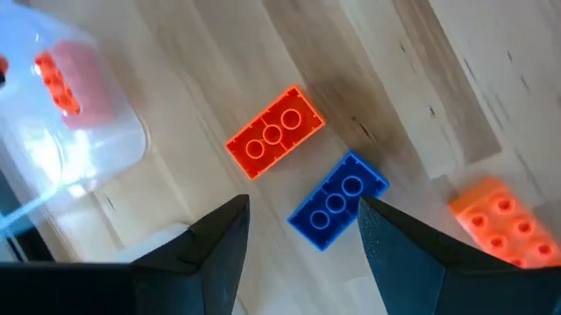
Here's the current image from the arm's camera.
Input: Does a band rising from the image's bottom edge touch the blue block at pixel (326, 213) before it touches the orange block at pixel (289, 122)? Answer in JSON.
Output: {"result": "yes"}
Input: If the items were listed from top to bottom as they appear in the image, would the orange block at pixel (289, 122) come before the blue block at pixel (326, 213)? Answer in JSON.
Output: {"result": "yes"}
